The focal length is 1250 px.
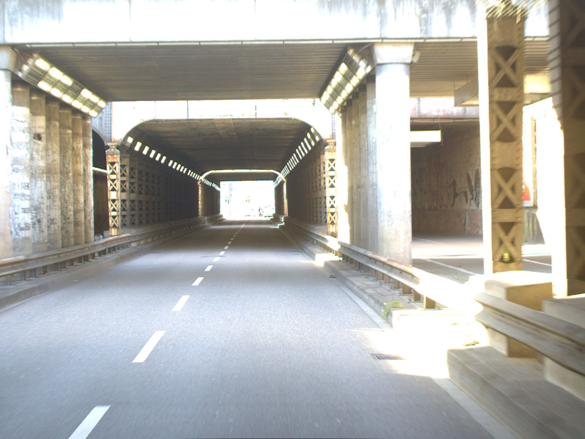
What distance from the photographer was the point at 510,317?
10822 mm

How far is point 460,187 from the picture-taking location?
57.6 m

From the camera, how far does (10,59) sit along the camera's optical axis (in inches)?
948

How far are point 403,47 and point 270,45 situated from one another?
2574mm

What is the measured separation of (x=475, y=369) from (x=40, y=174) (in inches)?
670

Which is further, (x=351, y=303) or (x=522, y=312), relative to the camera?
(x=351, y=303)

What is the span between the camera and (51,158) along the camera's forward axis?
1110 inches

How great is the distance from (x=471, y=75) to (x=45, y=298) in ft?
42.3

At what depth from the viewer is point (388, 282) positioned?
23.2 metres

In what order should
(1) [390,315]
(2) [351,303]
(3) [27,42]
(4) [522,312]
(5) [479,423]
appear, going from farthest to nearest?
(3) [27,42] → (2) [351,303] → (1) [390,315] → (4) [522,312] → (5) [479,423]

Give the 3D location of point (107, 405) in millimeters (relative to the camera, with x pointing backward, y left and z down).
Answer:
(-9931, 1466, 1462)

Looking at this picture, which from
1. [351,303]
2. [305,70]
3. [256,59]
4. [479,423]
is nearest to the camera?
[479,423]

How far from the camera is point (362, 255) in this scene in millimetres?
28405

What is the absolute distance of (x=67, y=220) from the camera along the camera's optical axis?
99.2ft

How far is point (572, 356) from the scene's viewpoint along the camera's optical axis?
29.6 feet

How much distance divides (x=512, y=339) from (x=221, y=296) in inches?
452

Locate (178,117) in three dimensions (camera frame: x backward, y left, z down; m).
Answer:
(-44.92, 4.10, -3.64)

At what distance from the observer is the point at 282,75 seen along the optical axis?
99.0ft

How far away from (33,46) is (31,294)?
5028 mm

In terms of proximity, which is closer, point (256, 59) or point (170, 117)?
point (256, 59)

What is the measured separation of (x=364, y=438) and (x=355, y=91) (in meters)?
21.4

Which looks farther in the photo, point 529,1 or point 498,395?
point 529,1

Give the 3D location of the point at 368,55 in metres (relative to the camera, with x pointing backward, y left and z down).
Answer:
(-24.56, -1.49, -3.19)
